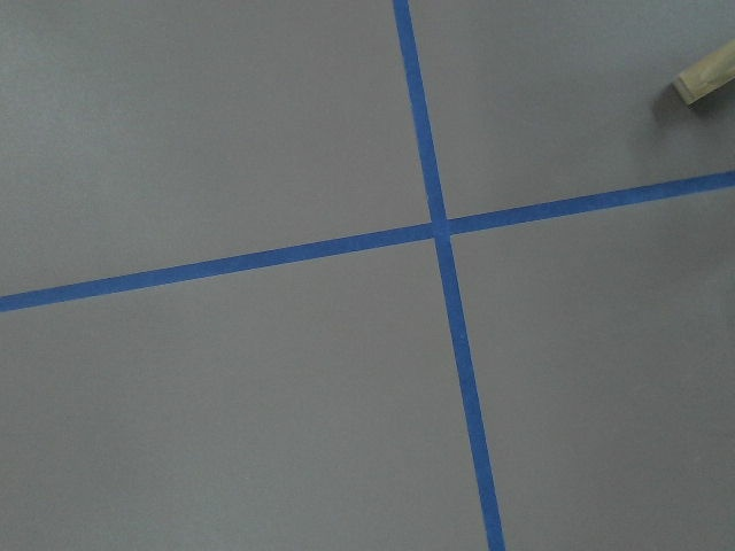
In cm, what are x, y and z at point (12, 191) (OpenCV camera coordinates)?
(-23.4, -5.8, 34.9)

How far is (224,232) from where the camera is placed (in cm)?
34.1

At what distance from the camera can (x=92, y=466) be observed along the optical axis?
336 mm

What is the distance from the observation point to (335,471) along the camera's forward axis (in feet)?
1.082

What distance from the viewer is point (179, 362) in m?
0.338

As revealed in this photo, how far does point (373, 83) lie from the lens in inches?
13.50

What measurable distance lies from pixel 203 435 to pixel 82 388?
8.4 centimetres

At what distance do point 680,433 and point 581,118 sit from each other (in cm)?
20.3

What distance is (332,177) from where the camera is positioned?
341 mm

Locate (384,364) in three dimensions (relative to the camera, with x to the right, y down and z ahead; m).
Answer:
(0.010, 0.053, 0.332)

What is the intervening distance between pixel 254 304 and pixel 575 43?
263mm

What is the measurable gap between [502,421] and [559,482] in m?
0.050

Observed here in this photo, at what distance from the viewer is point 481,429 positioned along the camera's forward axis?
328mm

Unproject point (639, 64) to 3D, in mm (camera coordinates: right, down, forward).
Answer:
(171, -135, 336)

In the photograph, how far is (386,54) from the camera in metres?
0.344

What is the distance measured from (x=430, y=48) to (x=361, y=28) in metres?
0.047

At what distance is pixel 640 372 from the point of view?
1.068 ft

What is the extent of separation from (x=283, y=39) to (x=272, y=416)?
242 millimetres
